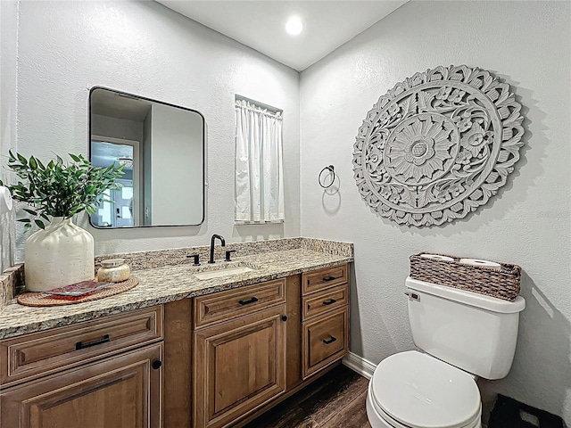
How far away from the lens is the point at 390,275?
186 cm

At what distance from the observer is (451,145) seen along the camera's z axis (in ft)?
5.05

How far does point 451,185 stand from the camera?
1558 mm

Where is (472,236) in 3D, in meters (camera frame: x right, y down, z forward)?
(1.04, 0.13, 1.51)

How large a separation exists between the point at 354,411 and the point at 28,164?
7.15 feet

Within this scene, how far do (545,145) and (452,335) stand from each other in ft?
3.35

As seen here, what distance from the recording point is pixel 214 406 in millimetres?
1364

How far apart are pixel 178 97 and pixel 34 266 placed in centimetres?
127

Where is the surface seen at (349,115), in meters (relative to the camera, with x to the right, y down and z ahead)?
(0.50, -0.77, 2.11)

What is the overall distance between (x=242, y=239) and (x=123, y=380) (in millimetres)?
1205

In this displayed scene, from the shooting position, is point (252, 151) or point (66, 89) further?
point (252, 151)

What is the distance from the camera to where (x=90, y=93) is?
5.05 feet

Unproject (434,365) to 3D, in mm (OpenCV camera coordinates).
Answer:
(735, 749, 1345)

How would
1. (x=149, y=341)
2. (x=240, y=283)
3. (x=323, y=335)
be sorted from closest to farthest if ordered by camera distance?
(x=149, y=341), (x=240, y=283), (x=323, y=335)

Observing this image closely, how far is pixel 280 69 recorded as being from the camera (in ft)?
7.89

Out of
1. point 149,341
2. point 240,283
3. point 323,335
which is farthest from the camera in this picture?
point 323,335

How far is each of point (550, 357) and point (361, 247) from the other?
1.10m

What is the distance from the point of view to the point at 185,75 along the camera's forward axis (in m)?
1.88

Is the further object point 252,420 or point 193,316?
point 252,420

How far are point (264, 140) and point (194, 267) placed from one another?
3.82 ft

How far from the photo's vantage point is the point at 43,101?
140 cm

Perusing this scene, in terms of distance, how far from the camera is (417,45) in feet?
5.69

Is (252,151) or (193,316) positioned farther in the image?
(252,151)
